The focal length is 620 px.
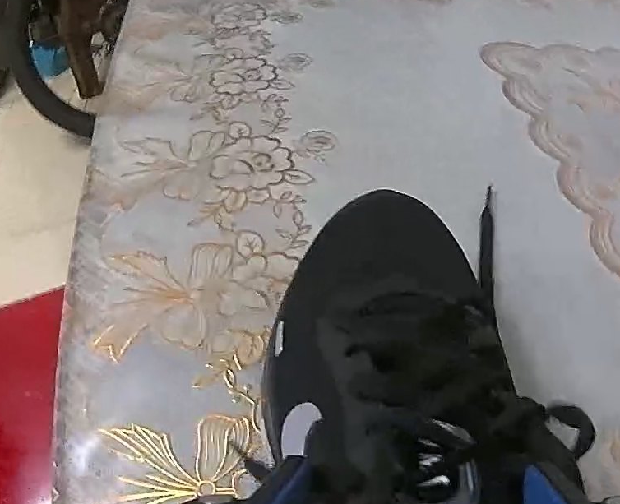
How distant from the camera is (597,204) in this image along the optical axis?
39.2 cm

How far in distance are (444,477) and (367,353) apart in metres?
0.055

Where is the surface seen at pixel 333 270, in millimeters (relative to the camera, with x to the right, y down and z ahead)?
(10, 8, 261)

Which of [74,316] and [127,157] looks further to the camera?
[127,157]

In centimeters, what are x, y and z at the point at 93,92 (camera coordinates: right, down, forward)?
(-68.4, -50.3, 179.1)

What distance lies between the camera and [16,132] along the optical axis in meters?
1.739

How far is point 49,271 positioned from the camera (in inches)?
53.90

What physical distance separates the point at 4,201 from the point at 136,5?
1.138 metres

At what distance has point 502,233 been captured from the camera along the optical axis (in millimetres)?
372

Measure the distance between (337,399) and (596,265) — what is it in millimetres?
235

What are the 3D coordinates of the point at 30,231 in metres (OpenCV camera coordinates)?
(-0.719, -0.070, 1.461)

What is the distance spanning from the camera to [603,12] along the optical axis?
0.610 meters

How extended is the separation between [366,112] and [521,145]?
12.0cm

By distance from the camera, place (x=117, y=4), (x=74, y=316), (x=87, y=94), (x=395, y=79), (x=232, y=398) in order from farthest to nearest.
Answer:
(x=87, y=94) → (x=117, y=4) → (x=395, y=79) → (x=74, y=316) → (x=232, y=398)

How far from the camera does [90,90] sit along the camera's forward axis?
5.846ft

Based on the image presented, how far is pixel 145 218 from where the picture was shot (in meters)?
0.390

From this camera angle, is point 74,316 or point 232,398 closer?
point 232,398

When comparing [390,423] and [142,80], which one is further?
[142,80]

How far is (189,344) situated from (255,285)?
0.169 feet

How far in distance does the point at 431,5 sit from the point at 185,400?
47.6cm

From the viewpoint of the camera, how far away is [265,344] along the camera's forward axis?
0.323m

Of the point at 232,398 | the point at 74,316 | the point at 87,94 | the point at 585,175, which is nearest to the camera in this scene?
the point at 232,398

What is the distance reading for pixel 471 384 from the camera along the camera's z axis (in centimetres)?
19.4
